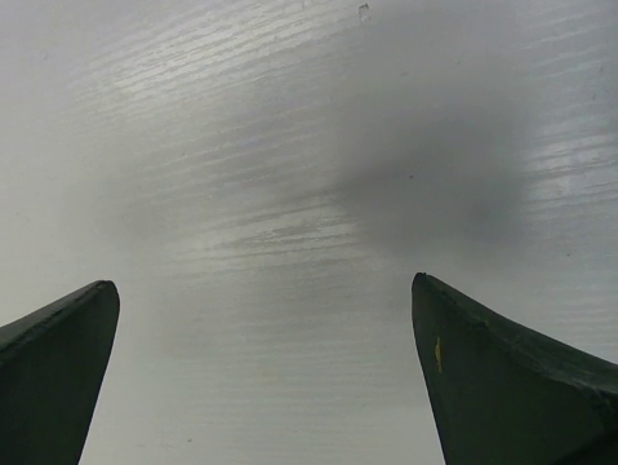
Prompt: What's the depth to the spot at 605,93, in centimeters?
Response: around 14.5 cm

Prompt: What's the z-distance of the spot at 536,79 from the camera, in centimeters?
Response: around 14.7 cm

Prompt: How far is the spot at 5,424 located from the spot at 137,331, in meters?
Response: around 0.137 m

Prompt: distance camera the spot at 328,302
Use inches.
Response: around 7.6 in

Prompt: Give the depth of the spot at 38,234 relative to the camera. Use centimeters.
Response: around 21.3 cm

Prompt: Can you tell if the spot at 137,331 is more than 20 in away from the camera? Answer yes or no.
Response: no

